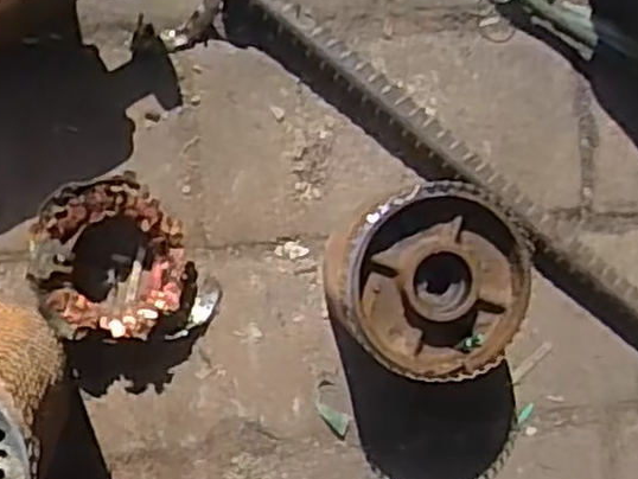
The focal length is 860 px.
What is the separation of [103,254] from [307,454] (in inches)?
6.86

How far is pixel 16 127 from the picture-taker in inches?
19.29

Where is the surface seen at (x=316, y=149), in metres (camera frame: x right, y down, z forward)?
(-0.002, -0.053, 0.516)

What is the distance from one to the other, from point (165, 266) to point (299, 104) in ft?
0.406

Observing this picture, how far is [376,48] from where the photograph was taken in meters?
0.521

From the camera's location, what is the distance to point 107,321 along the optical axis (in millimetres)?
472

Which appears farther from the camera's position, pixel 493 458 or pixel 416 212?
pixel 493 458

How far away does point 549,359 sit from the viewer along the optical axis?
546 mm

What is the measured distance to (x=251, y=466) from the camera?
52.3 centimetres

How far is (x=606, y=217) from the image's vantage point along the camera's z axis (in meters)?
0.552

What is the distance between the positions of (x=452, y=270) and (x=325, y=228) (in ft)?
0.299

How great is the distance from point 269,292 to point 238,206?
5.4 centimetres

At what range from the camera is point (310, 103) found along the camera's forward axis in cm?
51.5

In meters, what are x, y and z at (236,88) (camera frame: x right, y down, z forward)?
(-0.048, -0.088, 0.508)

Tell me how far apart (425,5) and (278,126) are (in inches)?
4.54

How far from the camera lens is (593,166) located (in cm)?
55.0

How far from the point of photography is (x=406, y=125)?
504 mm

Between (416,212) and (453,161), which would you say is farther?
(453,161)

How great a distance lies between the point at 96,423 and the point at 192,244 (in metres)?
0.122

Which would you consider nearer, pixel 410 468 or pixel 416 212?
pixel 416 212

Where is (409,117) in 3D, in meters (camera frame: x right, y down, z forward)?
(0.052, -0.070, 0.503)
